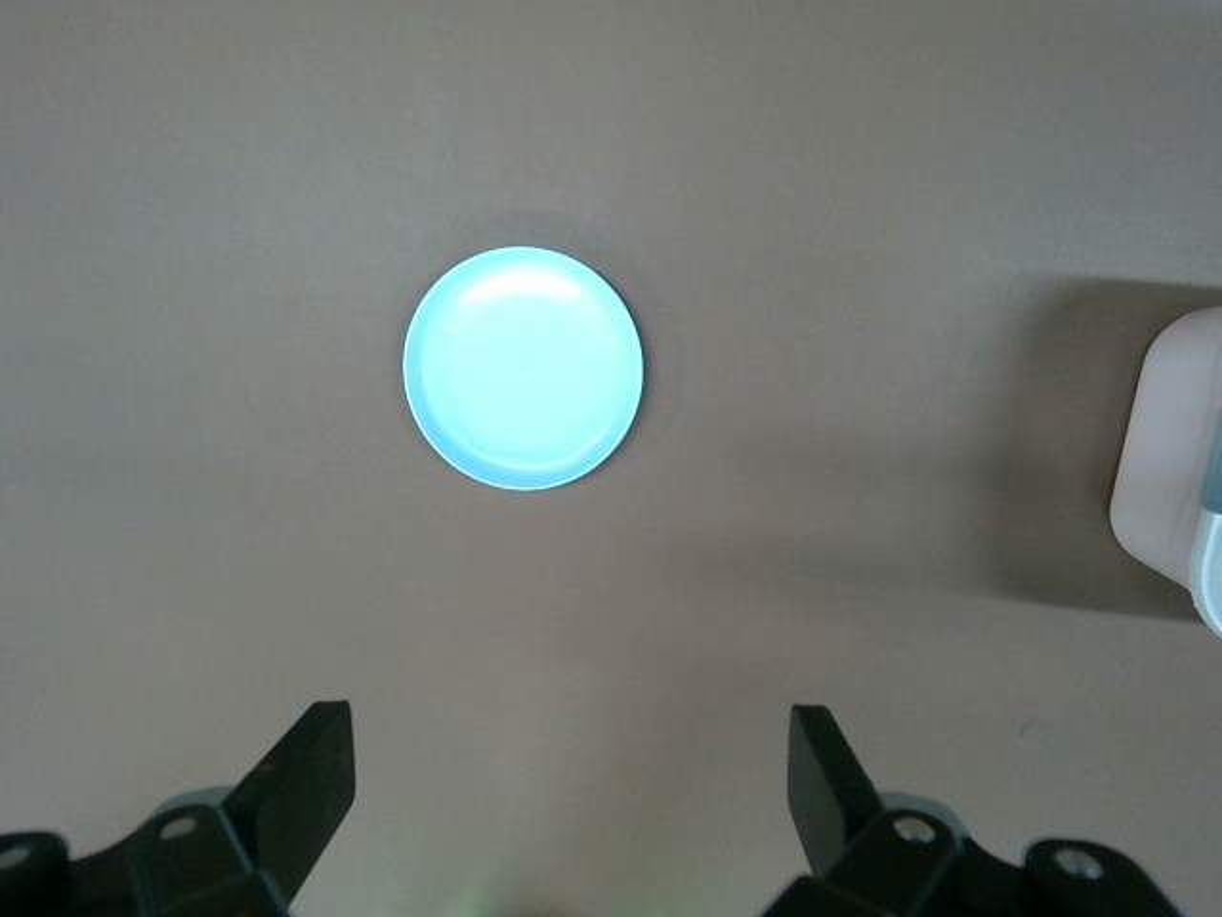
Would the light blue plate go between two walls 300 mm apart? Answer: Yes
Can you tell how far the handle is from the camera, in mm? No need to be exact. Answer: Roughly 492 mm.
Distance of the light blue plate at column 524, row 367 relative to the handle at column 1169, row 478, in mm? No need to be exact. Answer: They're about 460 mm apart.
